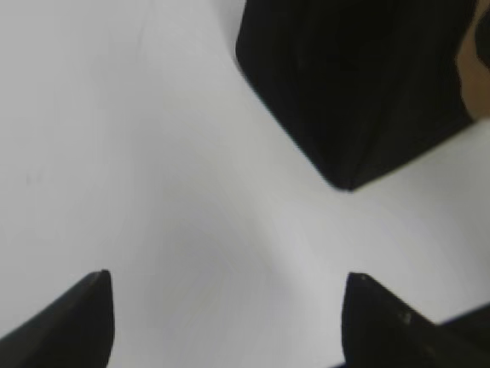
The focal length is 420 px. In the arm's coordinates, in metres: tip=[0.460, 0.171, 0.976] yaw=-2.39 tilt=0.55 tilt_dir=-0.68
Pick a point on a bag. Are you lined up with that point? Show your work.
Bag: pixel (353, 95)
Spot straight below the gripper: (244, 283)
Error right in the picture ≈ 0.090 m
Error up in the picture ≈ 0.155 m
Picture right, in the arm's axes = (cos(yaw), sin(yaw)) = (cos(-2.39), sin(-2.39)) = (-0.731, -0.683)
Picture up, in the arm's axes = (-sin(yaw), cos(yaw)) = (0.683, -0.731)
Move = error right × picture right + error up × picture up = 0.090 × (-0.731, -0.683) + 0.155 × (0.683, -0.731) = (0.040, -0.175) m
Target = tip + move = (0.460, 0.171) + (0.040, -0.175) = (0.500, -0.004) m
Length of the move = √(0.040² + (-0.175)²) = 0.180 m
Lined up (within 0.02 m)? 0.180 ≥ 0.02, so no
